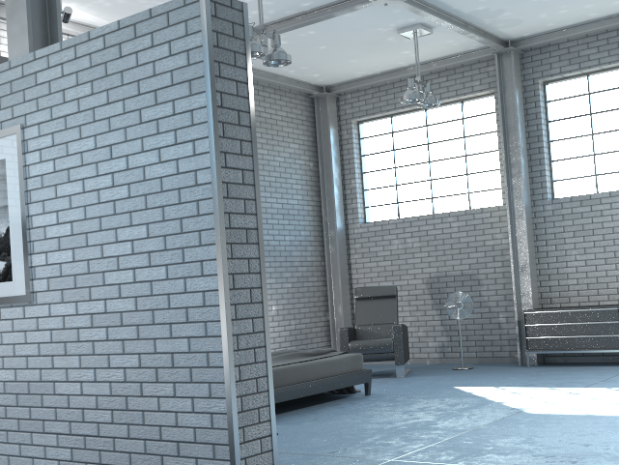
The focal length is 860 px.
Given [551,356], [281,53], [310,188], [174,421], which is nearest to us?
[174,421]

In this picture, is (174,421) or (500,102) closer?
(174,421)

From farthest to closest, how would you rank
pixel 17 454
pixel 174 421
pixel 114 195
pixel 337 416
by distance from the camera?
pixel 337 416 > pixel 17 454 > pixel 114 195 > pixel 174 421

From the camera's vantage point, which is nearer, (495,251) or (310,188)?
(495,251)

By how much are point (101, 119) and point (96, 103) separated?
98mm

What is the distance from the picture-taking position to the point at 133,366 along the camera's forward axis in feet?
14.2

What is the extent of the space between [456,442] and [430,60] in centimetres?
683

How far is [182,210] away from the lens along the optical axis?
163 inches

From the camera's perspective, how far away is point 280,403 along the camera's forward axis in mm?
8313

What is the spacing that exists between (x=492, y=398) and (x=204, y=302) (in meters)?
4.31

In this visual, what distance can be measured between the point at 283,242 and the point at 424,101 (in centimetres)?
291

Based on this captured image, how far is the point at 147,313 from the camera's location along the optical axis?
427 cm

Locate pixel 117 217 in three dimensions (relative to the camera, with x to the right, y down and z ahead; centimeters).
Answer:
(-99, -8, 441)

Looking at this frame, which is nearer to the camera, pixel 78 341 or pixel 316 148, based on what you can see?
pixel 78 341

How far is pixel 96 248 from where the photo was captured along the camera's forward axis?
4510 millimetres

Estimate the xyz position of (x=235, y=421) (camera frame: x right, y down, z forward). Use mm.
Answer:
(-343, 874, 3924)

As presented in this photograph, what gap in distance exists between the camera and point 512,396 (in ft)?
25.0

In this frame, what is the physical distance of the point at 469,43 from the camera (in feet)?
35.0

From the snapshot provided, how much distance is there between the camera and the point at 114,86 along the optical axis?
4.44m

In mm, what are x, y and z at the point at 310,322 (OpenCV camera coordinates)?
(14, 1257, 11934)

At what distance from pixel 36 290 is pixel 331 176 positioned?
7.68 meters

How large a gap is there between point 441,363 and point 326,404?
148 inches

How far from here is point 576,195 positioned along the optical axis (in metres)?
10.5
